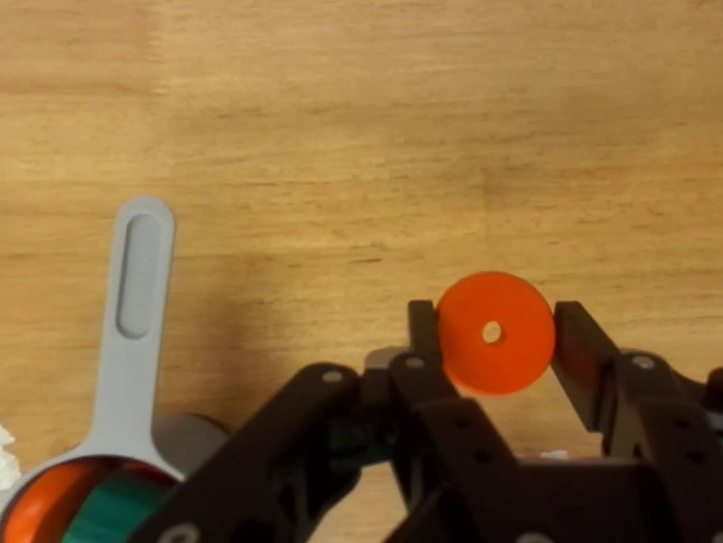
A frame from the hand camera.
Question: The grey handle at 141,247 width? (in meters)
Answer: roughly 0.019 meters

Question: Could you tell me how long the grey handle at 141,247 is in the real world? (in meters)
Answer: roughly 0.085 meters

Question: How far does the grey handle at 141,247 lie from the point of view of this shot? (in meters)
Answer: roughly 0.180 meters

